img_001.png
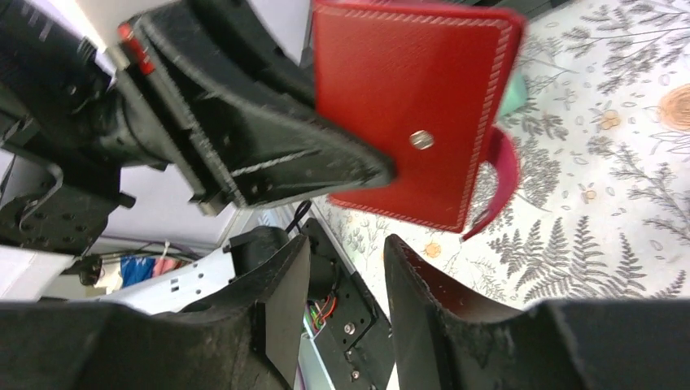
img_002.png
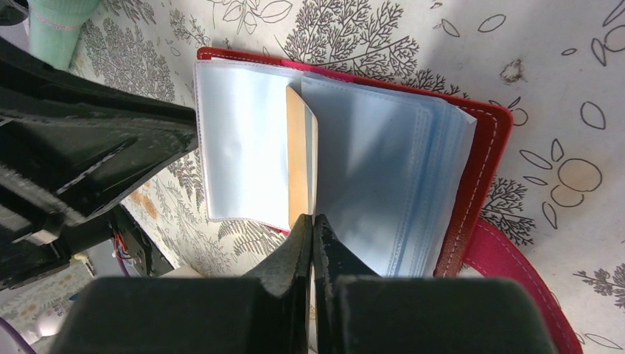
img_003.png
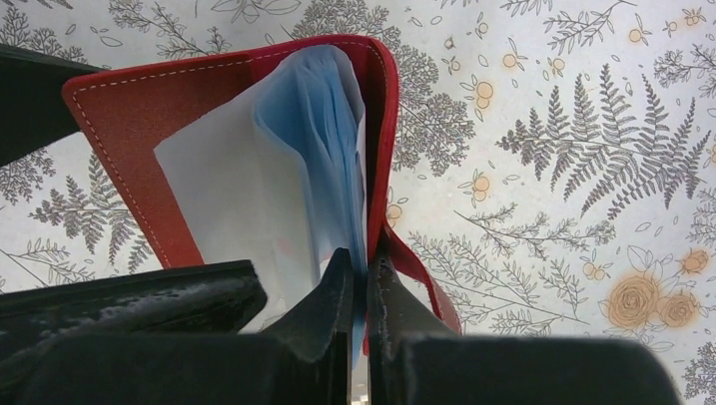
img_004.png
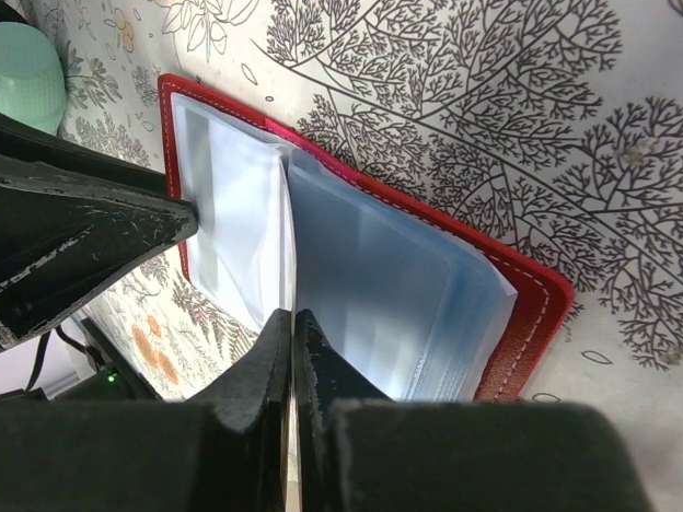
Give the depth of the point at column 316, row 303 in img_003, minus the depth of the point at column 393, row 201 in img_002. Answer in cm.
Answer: -3.3
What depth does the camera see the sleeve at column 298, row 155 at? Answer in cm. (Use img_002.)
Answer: 14.7
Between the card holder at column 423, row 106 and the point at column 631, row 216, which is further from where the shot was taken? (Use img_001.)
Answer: point at column 631, row 216
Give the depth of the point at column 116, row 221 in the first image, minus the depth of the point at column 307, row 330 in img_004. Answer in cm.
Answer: 51.3
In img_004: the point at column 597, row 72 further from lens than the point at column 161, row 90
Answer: No.
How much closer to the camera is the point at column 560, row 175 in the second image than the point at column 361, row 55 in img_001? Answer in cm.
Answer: 3.4
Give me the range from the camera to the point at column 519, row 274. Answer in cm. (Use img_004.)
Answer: 10.9
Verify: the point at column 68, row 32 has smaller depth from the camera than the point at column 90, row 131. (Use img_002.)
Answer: No.
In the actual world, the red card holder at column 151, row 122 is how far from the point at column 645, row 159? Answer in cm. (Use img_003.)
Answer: 30.9
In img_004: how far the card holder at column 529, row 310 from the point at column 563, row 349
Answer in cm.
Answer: 1.2
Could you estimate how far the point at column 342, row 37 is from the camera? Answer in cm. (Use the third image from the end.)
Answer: 12.8
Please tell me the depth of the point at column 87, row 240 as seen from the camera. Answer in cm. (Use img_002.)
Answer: 41.2
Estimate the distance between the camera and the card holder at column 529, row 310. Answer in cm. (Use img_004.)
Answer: 11.0
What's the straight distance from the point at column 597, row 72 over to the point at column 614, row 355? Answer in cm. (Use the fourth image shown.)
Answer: 5.7
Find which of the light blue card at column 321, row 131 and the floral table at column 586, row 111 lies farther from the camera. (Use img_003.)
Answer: floral table
